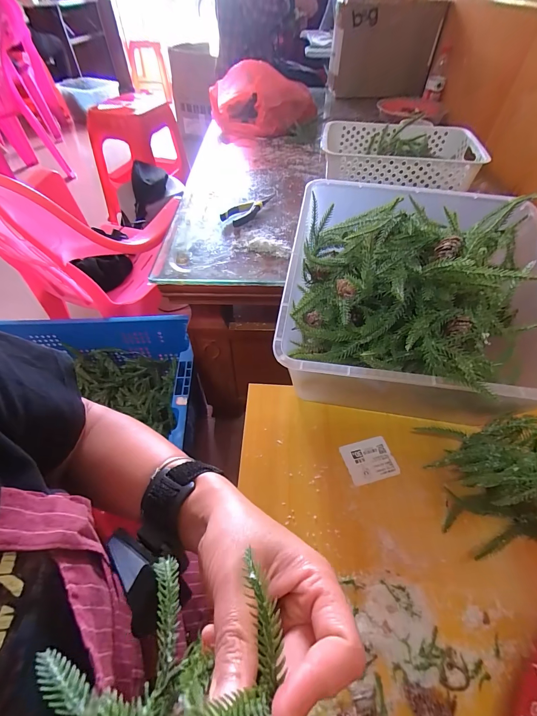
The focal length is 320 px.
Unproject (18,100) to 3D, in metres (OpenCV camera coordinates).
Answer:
(-1.492, -1.538, 1.899)

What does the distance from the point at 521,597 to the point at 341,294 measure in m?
0.333

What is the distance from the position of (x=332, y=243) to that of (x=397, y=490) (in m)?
0.312

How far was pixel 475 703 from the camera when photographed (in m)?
0.254

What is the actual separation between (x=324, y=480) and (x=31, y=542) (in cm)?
27.3

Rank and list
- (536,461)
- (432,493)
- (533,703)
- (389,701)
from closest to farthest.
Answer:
1. (533,703)
2. (389,701)
3. (536,461)
4. (432,493)

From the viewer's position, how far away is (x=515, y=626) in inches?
11.10

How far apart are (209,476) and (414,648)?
0.232 metres

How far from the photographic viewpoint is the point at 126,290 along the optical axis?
103.6 cm

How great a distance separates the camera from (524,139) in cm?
88.4

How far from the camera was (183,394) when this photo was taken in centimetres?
67.7

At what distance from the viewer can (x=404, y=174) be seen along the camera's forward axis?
0.620m

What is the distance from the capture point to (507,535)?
0.321 metres

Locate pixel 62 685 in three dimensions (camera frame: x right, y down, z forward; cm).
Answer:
(-8.1, 12.9, 12.5)

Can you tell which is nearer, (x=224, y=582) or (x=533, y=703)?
(x=224, y=582)

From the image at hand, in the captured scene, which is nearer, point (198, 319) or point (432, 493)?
point (432, 493)

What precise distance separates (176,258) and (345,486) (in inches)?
18.80

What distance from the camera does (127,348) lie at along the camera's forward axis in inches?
35.14

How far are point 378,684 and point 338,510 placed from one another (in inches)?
5.20

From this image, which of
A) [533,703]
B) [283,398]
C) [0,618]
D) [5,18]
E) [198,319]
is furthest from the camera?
[5,18]

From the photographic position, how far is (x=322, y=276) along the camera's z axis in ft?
1.404

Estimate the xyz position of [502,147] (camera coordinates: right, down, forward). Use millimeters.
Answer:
(682, -612, 925)

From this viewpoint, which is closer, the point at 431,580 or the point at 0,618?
the point at 0,618
